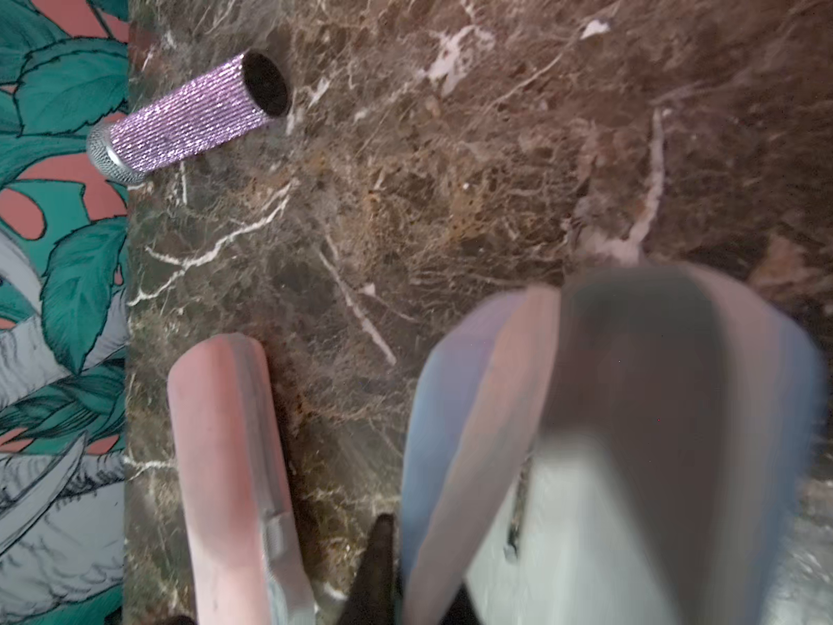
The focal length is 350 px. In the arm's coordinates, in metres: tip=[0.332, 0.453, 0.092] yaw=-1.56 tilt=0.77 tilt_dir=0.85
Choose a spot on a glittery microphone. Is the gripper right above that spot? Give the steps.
Glittery microphone: at (229, 100)
Spot straight below the gripper: (506, 448)
Offset right in the picture ~ -0.161 m
Offset up in the picture ~ 0.180 m
Picture right, in the arm's axes = (cos(yaw), sin(yaw)) = (cos(-1.56), sin(-1.56)) = (0.011, -1.000)
Picture up, in the arm's axes = (-sin(yaw), cos(yaw)) = (1.000, 0.011)
Move = offset right * picture right + offset up * picture up = -0.161 * (0.011, -1.000) + 0.180 * (1.000, 0.011) = (0.178, 0.163) m
New position = tip + move = (0.332, 0.453) + (0.178, 0.163) = (0.510, 0.616) m
Distance to move = sqrt(0.178**2 + 0.163**2) = 0.241 m
Lined up (within 0.02 m)? 0.241 >= 0.02, so no
